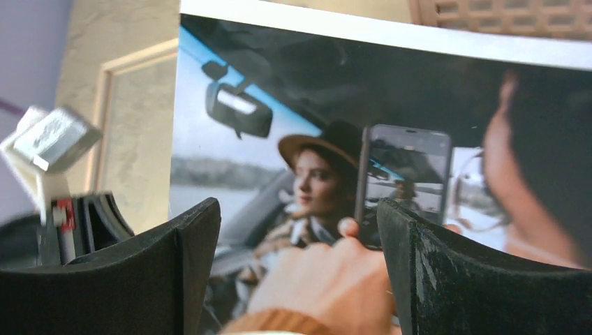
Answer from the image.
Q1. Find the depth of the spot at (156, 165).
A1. approximately 18.2 inches

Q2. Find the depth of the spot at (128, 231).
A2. approximately 9.0 inches

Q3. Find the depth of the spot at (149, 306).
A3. approximately 3.2 inches

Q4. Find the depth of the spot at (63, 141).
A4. approximately 7.8 inches

